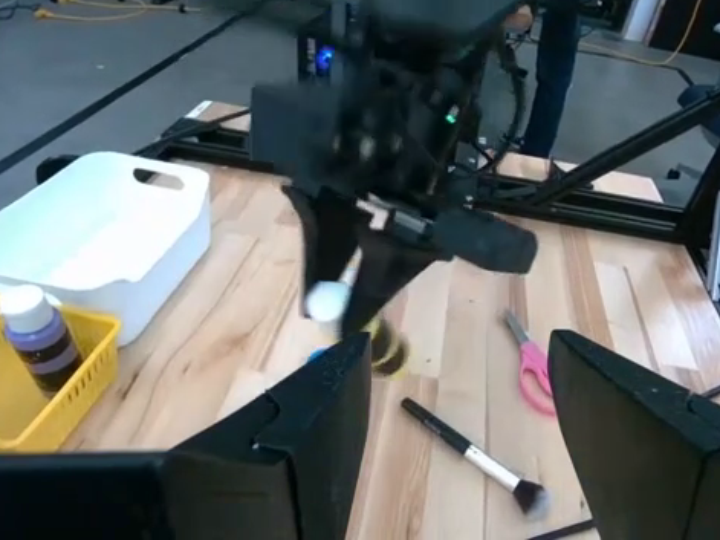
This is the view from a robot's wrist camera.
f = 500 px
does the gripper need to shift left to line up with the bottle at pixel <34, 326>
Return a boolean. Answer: True
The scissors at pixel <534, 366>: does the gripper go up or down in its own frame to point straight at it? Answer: Down
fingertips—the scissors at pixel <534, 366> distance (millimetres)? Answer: 383 millimetres
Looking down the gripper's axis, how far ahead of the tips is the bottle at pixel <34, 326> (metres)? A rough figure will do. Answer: 0.21 metres
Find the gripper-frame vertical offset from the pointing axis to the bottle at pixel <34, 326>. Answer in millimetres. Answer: Down by 97 millimetres
